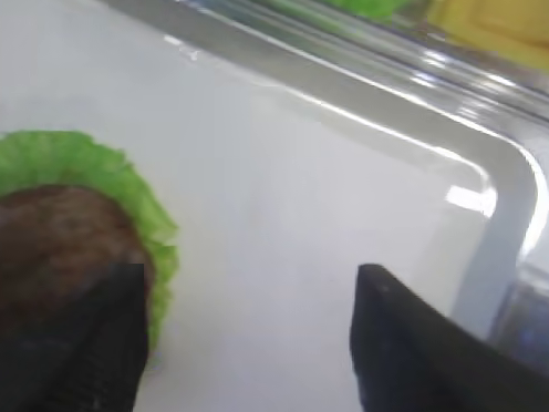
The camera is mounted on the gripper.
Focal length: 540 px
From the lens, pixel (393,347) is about 95 mm away.
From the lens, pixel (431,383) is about 78 mm away.
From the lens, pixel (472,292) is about 265 mm away.
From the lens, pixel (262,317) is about 259 mm away.
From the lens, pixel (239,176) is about 256 mm away.
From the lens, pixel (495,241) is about 264 mm away.
